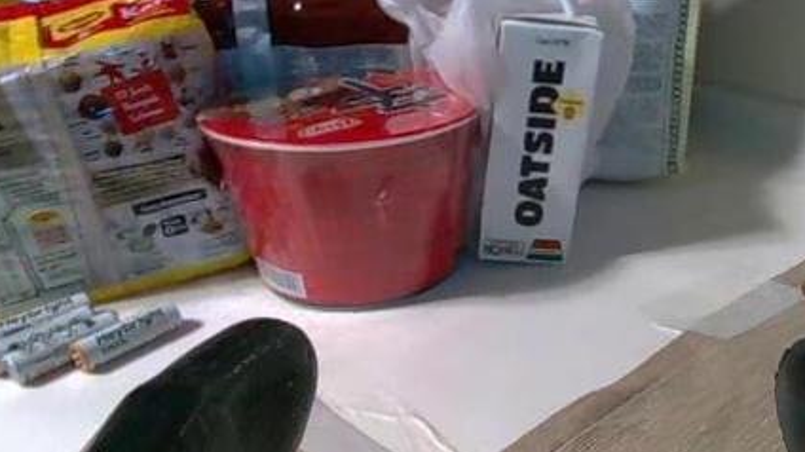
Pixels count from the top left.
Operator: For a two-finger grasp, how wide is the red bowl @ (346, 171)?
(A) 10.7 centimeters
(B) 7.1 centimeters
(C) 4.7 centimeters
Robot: (A) 10.7 centimeters
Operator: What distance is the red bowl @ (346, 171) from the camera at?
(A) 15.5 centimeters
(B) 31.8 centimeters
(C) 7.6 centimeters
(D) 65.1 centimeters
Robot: (B) 31.8 centimeters
